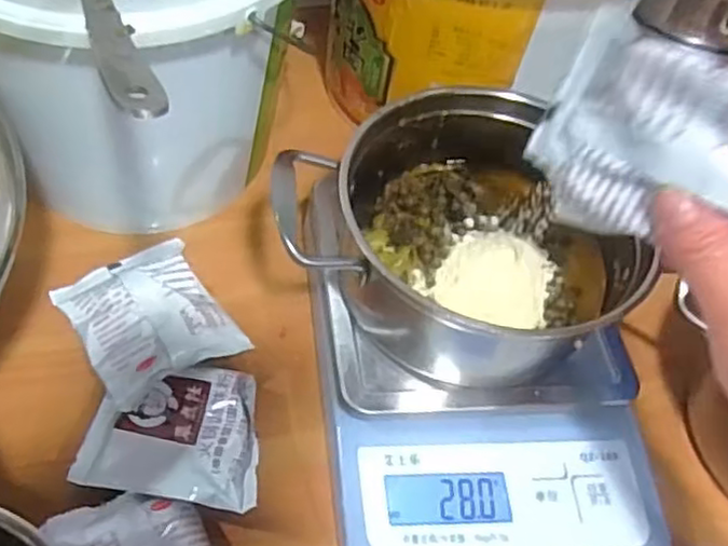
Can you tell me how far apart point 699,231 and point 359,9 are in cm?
25.9

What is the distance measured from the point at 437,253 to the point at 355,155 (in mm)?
64

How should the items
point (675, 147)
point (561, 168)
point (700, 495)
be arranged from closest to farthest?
point (675, 147), point (561, 168), point (700, 495)

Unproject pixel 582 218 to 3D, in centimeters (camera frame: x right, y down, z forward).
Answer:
(8.9, -2.4, 32.6)

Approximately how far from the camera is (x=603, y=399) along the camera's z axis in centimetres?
41.2

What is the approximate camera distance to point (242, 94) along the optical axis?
38.8cm

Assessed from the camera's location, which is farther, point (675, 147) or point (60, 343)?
point (60, 343)

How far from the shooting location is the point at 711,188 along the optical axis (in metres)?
0.29

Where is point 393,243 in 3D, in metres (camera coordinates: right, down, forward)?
(0.013, -0.016, 0.389)

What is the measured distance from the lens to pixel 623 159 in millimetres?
306

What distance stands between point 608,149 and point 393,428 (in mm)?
173

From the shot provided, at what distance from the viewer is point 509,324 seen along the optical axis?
37.2 centimetres

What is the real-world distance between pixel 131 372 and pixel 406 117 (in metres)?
0.20

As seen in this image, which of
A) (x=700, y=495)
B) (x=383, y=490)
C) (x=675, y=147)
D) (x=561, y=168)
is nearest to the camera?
(x=675, y=147)

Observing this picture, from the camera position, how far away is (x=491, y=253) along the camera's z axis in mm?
363

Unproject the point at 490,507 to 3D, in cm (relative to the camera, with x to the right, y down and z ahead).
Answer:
(5.8, 11.4, 38.2)

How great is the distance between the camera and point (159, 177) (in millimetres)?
401

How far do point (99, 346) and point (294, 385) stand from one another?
112 millimetres

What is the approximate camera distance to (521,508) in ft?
1.26

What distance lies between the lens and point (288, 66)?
0.55 m

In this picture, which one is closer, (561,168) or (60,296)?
(561,168)

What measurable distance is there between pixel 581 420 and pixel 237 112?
0.801 ft
